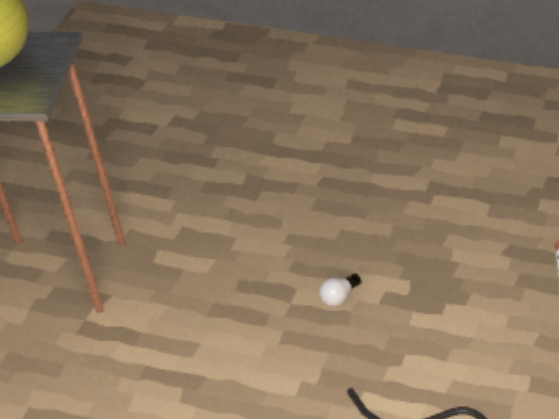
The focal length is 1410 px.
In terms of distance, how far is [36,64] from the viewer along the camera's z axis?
1.195 m

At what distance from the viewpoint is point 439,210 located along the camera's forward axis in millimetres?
1354

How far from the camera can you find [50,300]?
132.9 cm

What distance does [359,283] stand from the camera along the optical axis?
1.279m

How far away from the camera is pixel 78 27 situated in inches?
65.02

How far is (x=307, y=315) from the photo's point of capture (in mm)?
1273

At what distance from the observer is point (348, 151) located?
1.434 metres
